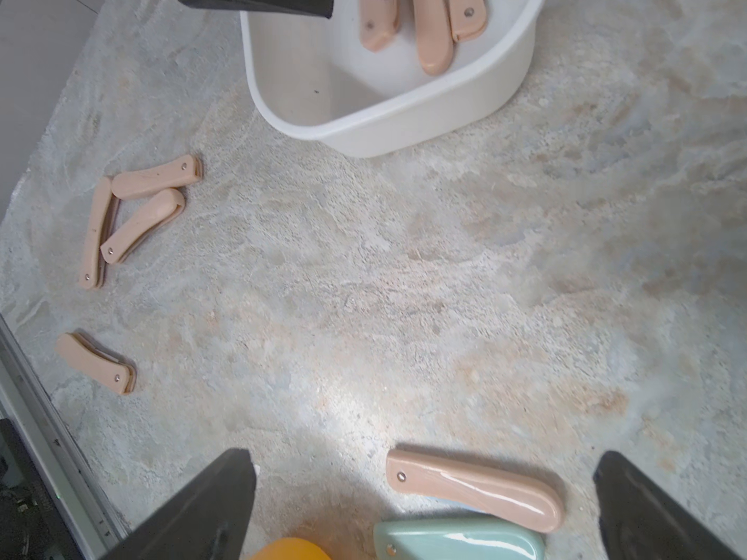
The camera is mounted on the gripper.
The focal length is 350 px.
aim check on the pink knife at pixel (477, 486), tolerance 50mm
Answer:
no
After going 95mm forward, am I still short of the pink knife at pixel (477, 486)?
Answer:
no
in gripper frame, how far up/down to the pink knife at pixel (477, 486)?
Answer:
down: 106mm
